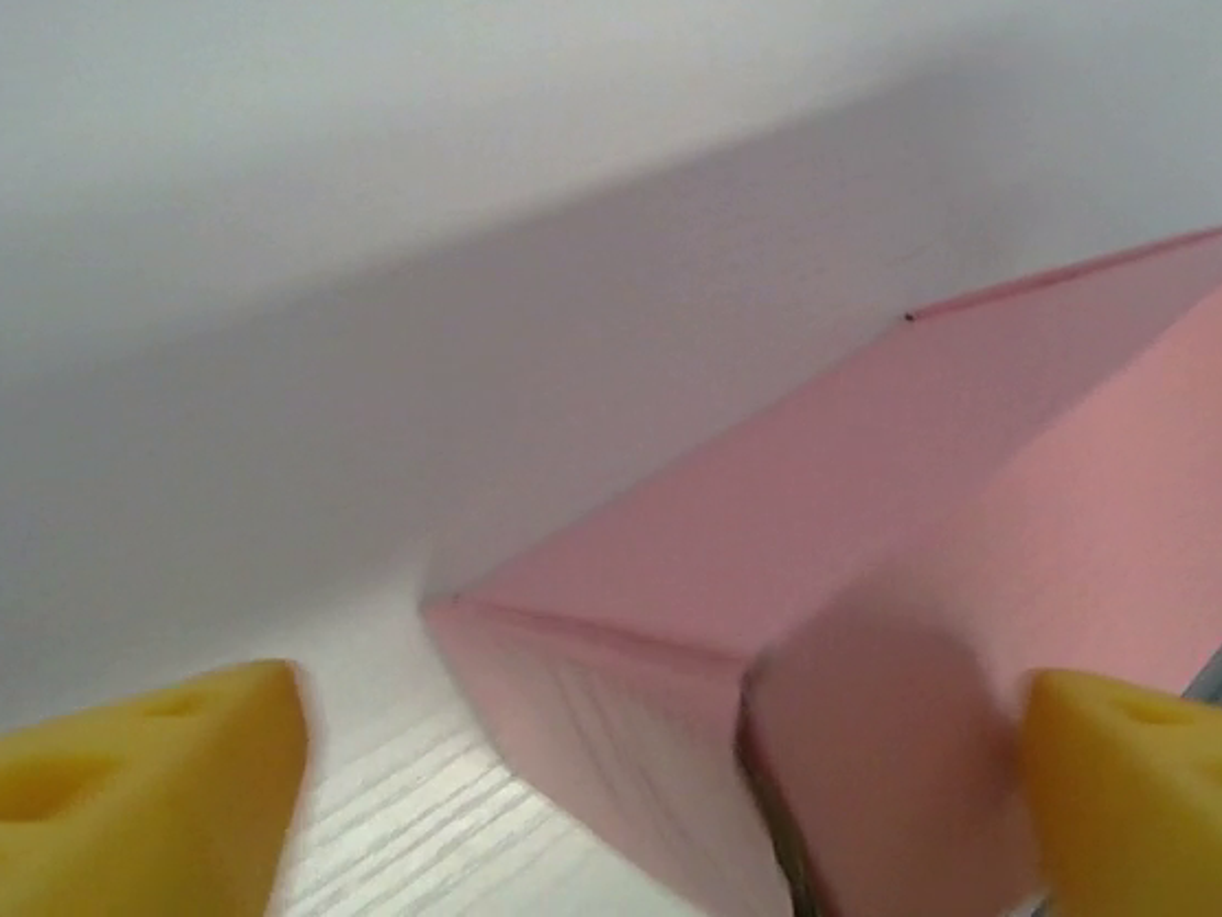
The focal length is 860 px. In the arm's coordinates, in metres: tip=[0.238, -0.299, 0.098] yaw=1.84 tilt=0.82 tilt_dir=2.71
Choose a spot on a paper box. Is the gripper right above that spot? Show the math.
Paper box: at (755, 665)
Going straight down, the gripper lands at: (682, 709)
Error right in the picture ≈ -0.001 m
Error up in the picture ≈ 0.007 m
Picture right, in the arm's axes = (cos(yaw), sin(yaw)) = (cos(1.84), sin(1.84)) = (-0.266, 0.964)
Picture up, in the arm's axes = (-sin(yaw), cos(yaw)) = (-0.964, -0.266)
Move = error right × picture right + error up × picture up = -0.001 × (-0.266, 0.964) + 0.007 × (-0.964, -0.266) = (-0.006, -0.003) m
New position = tip + move = (0.238, -0.299) + (-0.006, -0.003) = (0.232, -0.302) m
Length of the move = √((-0.006)² + (-0.003)²) = 0.007 m
Lined up (within 0.02 m)? 0.007 < 0.02, so yes
